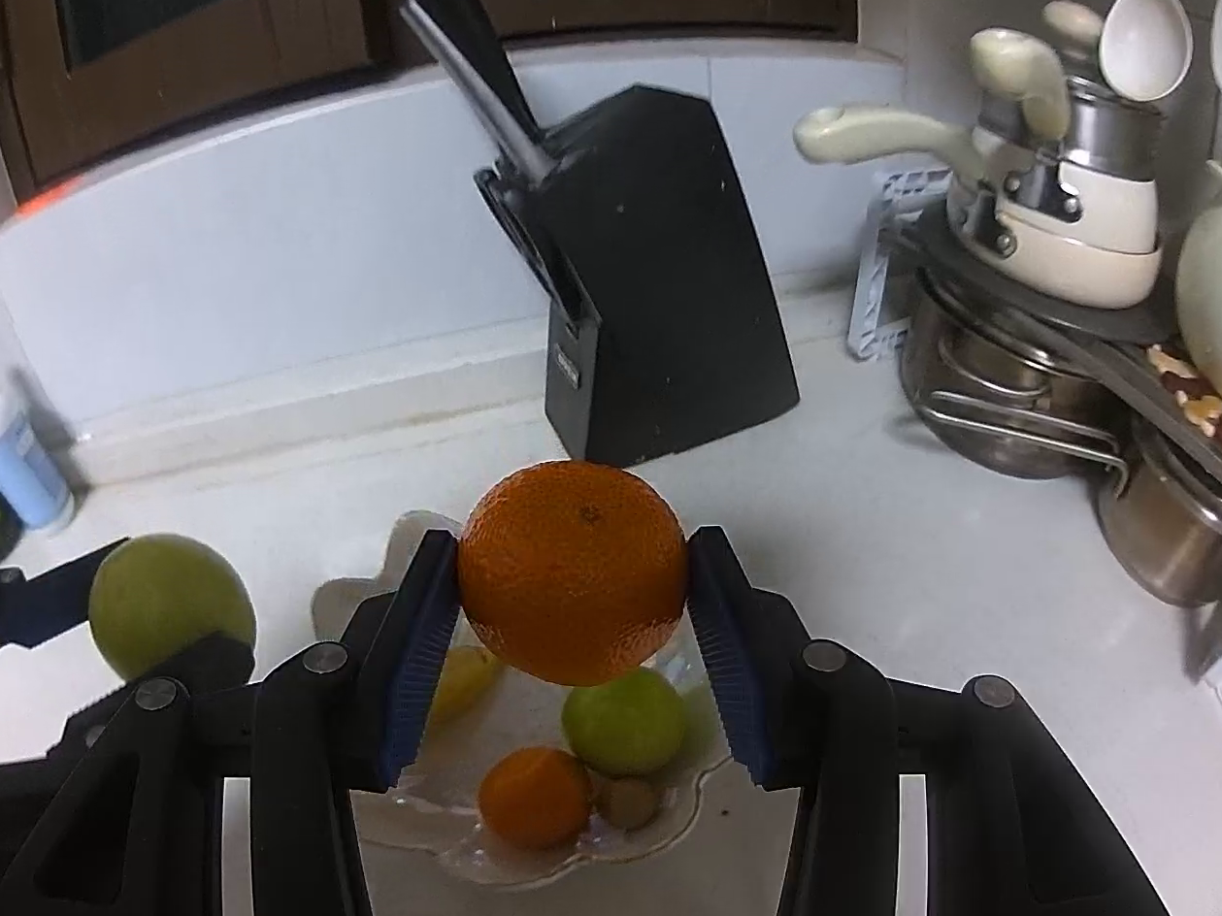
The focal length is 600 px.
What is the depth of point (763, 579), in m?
0.312
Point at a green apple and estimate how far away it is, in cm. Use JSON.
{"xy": [624, 727], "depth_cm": 20.2}
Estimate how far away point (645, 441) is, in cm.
38.7
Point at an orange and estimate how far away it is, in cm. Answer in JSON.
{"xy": [571, 565], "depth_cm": 10.2}
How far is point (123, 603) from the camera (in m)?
0.109
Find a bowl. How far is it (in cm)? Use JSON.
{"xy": [430, 810], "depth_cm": 19.8}
